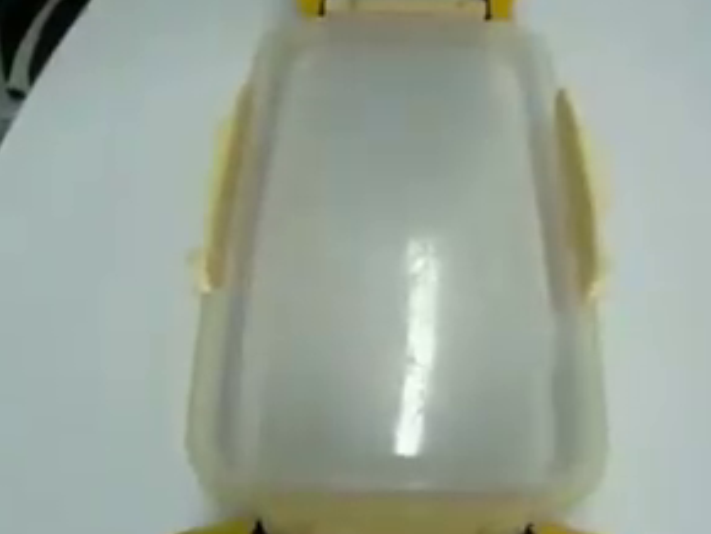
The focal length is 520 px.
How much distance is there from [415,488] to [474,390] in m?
0.029

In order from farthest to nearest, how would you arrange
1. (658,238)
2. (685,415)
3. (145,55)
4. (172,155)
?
(145,55) > (172,155) > (658,238) > (685,415)

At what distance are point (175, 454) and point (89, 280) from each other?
0.066 m

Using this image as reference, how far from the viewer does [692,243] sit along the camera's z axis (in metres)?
0.147

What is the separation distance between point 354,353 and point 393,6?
131mm

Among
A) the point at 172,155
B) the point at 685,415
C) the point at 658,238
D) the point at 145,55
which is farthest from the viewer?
the point at 145,55

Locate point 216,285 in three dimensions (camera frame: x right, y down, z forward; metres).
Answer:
(-0.039, 0.005, 0.142)

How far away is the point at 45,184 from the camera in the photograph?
0.580 ft

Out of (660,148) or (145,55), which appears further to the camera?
(145,55)

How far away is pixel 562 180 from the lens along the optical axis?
0.152 m

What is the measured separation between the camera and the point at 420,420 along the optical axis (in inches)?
4.88

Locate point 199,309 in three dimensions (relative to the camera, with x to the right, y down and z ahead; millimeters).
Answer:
(-46, 12, 148)

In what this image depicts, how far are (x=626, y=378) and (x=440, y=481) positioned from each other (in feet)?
0.202

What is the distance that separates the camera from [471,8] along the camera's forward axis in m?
0.177

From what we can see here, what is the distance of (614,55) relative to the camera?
0.185 metres

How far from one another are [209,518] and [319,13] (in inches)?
6.96

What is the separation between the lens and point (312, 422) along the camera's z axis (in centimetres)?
12.6

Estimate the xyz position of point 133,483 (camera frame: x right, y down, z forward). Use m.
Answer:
(-0.064, 0.060, 0.129)

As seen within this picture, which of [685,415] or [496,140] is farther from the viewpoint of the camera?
[496,140]

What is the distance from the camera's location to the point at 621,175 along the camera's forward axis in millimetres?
159

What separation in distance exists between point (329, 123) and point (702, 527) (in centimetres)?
17.1

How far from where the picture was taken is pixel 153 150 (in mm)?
177
